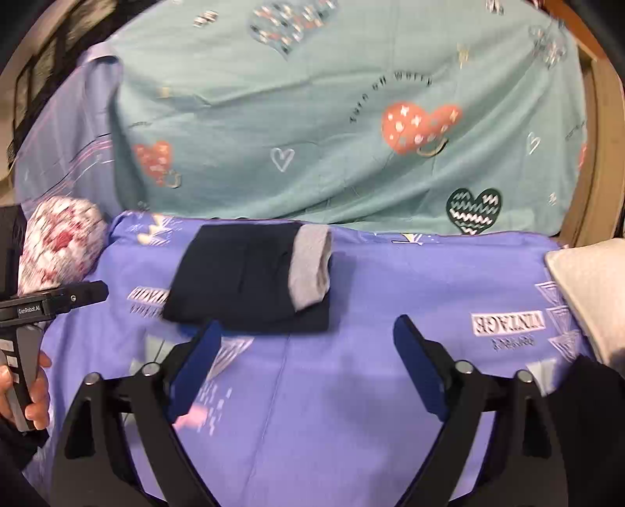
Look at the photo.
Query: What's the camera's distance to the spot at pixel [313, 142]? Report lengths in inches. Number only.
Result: 15.7
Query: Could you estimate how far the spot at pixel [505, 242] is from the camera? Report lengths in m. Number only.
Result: 0.376
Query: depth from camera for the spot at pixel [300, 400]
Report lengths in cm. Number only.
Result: 24.3
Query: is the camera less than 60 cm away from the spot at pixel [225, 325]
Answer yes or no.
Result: yes
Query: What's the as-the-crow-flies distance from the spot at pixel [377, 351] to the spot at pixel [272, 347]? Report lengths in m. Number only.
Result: 0.137
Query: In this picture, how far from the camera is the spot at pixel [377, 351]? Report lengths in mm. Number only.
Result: 283
